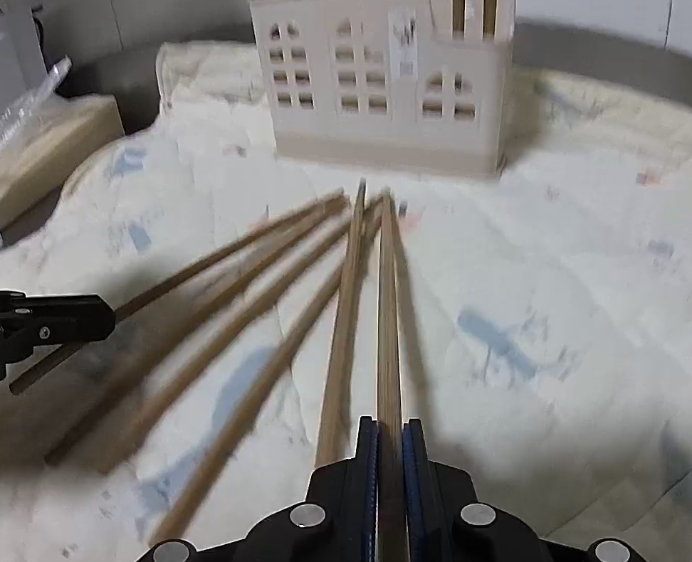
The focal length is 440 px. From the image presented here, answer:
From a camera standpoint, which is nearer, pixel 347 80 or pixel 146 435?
pixel 146 435

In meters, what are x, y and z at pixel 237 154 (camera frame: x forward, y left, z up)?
(0.361, 0.094, 0.110)

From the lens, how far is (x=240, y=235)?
26.4 cm

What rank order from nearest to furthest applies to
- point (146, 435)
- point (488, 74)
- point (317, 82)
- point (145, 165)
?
point (146, 435) → point (488, 74) → point (317, 82) → point (145, 165)

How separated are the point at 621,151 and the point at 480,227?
17.4 cm

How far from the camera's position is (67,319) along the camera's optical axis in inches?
6.32

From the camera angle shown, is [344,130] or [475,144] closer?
[475,144]

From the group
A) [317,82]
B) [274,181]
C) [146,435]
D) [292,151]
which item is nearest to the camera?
[146,435]

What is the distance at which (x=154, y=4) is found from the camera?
0.427 m

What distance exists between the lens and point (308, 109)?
0.308 m

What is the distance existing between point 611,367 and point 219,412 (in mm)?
163

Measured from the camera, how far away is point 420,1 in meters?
0.219

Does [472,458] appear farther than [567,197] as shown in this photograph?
No

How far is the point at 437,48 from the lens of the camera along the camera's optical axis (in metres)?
0.237

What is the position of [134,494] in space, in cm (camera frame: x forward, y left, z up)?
(13.9, 8.3, -7.8)

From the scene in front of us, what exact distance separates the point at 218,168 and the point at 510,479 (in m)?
0.315

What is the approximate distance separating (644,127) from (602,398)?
264 mm

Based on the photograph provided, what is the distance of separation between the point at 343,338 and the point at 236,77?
33.6 cm

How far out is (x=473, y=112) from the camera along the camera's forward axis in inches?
10.18

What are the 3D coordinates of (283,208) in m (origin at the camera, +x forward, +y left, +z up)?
(0.284, 0.041, 0.048)

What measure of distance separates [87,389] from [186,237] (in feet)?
0.399

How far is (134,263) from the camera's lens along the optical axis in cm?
25.7

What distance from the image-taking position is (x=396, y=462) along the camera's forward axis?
105mm
